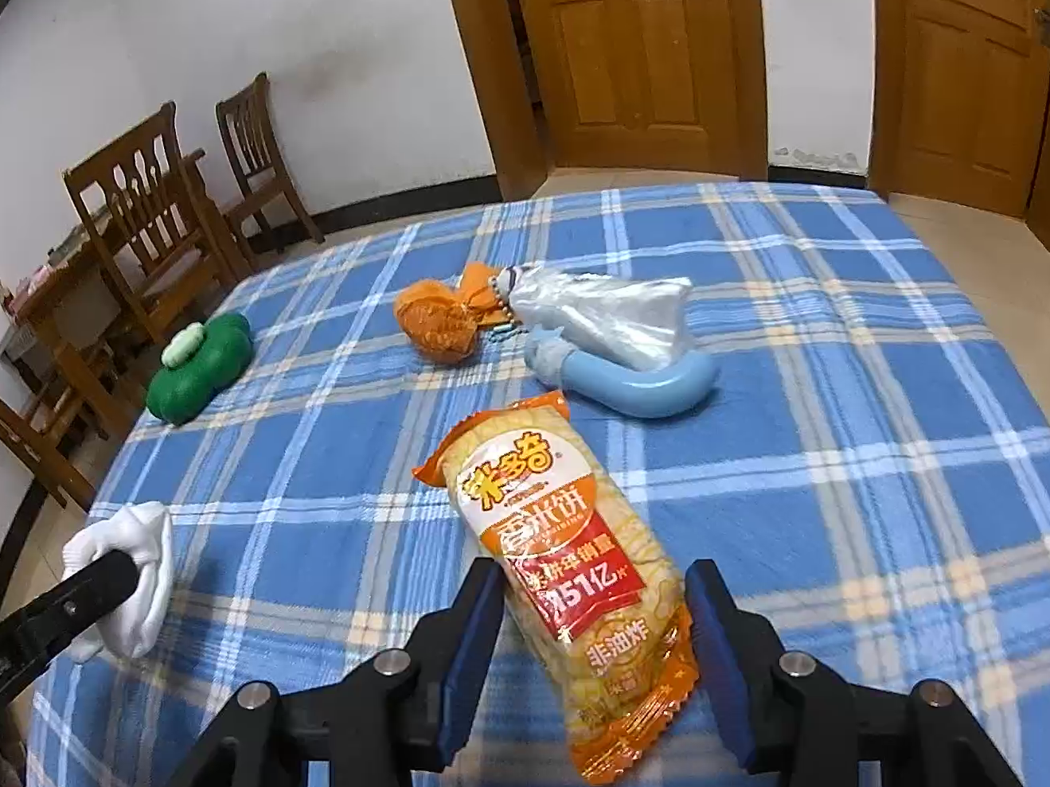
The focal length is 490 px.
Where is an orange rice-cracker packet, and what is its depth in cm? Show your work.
Position in the image: (567, 556)
Opposite edges: (514, 614), (655, 537)
Size in the image = √((655 − 514)² + (614 − 537)²) = 161 px
Actual size ≈ 3.9 cm
Depth = focal length × actual size / size in the image = 490 × 3.9 / 161 = 11.9 cm
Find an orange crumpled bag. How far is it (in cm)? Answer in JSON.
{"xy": [435, 321], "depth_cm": 19.8}
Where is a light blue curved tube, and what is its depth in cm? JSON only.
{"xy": [638, 381], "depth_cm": 16.6}
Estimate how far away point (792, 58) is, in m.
1.04
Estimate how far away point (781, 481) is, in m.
0.15
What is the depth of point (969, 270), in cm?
109.7
